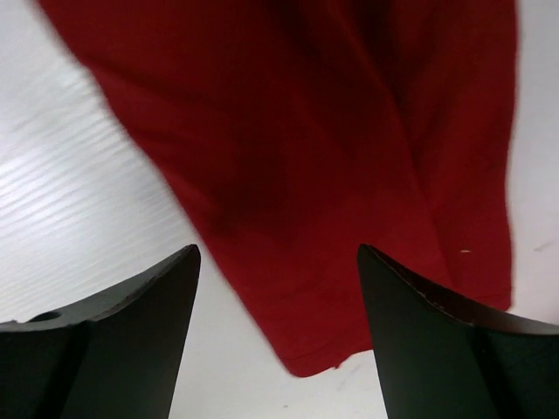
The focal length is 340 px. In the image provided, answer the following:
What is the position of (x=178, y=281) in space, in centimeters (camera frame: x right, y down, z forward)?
(-3.6, 2.4, 11.9)

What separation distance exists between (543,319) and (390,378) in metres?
0.25

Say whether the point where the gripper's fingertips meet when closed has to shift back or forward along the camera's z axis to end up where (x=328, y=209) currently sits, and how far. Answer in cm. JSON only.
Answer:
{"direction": "forward", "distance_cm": 2.9}

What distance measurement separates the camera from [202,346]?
238mm

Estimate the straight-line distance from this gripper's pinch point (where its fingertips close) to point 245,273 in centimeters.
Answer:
5.1

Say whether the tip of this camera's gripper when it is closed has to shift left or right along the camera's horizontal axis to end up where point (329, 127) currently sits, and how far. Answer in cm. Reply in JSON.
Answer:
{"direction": "right", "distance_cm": 2.4}

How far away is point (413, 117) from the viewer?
156 mm

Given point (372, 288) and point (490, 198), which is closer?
point (372, 288)

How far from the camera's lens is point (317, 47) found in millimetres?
133

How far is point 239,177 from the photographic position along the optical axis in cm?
16.1

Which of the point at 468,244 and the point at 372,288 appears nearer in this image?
the point at 372,288

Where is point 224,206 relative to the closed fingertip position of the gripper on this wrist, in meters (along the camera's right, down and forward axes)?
(-0.026, -0.021, 0.019)

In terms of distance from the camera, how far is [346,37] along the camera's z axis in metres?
0.13

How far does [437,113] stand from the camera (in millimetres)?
156

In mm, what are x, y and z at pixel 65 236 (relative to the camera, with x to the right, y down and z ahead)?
(-110, 11, 173)

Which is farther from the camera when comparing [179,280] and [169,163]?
[169,163]

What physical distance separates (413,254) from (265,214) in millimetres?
93

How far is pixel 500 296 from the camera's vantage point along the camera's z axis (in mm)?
240

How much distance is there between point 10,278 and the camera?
0.18 meters

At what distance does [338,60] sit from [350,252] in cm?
10.4

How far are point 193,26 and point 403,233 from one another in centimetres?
14.3

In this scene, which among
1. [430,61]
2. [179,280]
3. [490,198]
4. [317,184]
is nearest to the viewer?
[179,280]

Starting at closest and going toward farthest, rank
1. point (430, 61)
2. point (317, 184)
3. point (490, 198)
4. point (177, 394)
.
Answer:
1. point (430, 61)
2. point (317, 184)
3. point (490, 198)
4. point (177, 394)

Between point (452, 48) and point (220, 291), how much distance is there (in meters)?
0.17

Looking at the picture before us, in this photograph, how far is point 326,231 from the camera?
187 millimetres

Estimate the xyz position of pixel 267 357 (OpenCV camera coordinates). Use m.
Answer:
(-0.010, 0.108, 0.255)

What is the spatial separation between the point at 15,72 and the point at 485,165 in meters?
0.22
